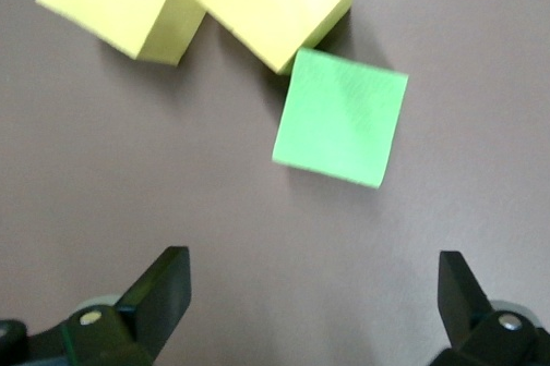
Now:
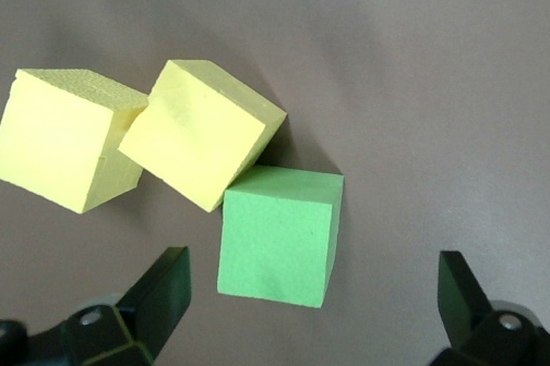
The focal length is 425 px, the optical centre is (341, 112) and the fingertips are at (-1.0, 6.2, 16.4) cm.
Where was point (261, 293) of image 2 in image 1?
[318, 165]
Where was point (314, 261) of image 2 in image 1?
[381, 137]
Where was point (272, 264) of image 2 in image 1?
[335, 134]
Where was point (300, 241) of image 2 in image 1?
[369, 113]
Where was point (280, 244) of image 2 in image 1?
[347, 114]
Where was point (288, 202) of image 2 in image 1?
[363, 70]
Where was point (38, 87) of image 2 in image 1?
out of view
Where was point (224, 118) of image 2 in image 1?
out of view
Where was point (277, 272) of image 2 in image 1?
[340, 144]
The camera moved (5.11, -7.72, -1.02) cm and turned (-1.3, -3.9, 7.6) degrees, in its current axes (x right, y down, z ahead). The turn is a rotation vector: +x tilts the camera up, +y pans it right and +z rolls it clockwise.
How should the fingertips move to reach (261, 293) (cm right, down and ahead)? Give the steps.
Same point in image 1: (318, 165)
Lens distortion: small
With the camera's turn undone = (318, 165) rotated by (1.3, 3.9, -7.6) degrees = (353, 156)
Shift in y = 156 - 293 = -137 px
Pixels from centre = 156 - 112 = 44 px
Depth = (focal length × move down - pixels from centre × move ahead) / shift = (425 × (-7.72) - 44 × (-1.02)) / (-137) = (-3281 - (-44.88)) / (-137) = -3236.12 / (-137) = 23.6 cm
Right of the camera ≈ -4.5 cm
Down from the camera ≈ 10.2 cm
From the fingertips = (right, down, depth) - fingertips = (-4.5, 10.2, 23.6) - (-1.0, 6.2, 16.4) = (-3.5, 4.0, 7.2) cm
Is that point where the fingertips would close? no
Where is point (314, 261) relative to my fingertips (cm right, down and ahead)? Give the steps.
Same point in image 1: (381, 137)
Lens distortion: small
With the camera's turn undone = (381, 137) rotated by (1.3, 3.9, -7.6) degrees = (413, 120)
Shift in y = 120 - 261 = -141 px
Pixels from centre = 120 - 112 = 8 px
Depth = (focal length × move down - pixels from centre × move ahead) / shift = (425 × (-7.72) - 8 × (-1.02)) / (-141) = (-3281 - (-8.16)) / (-141) = -3272.84 / (-141) = 23.2 cm
Right of the camera = (x - centre x) × depth / focal length = (314 - 341) × 23.2 / 425 = -1.5 cm
Down from the camera = (y - centre y) × depth / focal length = (261 - 112) × 23.2 / 425 = 8.1 cm
From the fingertips = (right, down, depth) - fingertips = (-1.5, 8.1, 23.2) - (-1.0, 6.2, 16.4) = (-0.5, 1.9, 6.8) cm
Is that point where the fingertips would close? no
